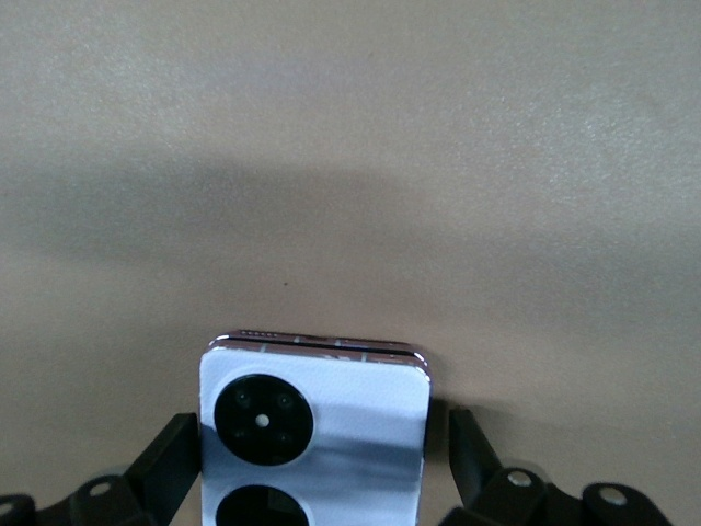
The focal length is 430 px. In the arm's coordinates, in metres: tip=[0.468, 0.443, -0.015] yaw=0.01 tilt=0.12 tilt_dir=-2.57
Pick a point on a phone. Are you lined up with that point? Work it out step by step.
Phone: at (312, 421)
Where the gripper would land: (325, 419)
Gap right in the image ≈ 0.002 m
Gap up in the image ≈ 0.020 m
Image right, in the arm's axes = (cos(yaw), sin(yaw)) = (cos(0.01), sin(0.01)) = (1.000, 0.010)
Image up, in the arm's axes = (-sin(yaw), cos(yaw)) = (-0.010, 1.000)
Move = gap right · image right + gap up · image up = 0.002 · (1.000, 0.010) + 0.020 · (-0.010, 1.000) = (0.002, 0.020) m
Target = tip + move = (0.468, 0.443) + (0.002, 0.020) = (0.470, 0.463) m
Distance to move = √(0.002² + 0.020²) = 0.02010 m
Lined up (within 0.02 m)? 0.02010 ≥ 0.02, so no
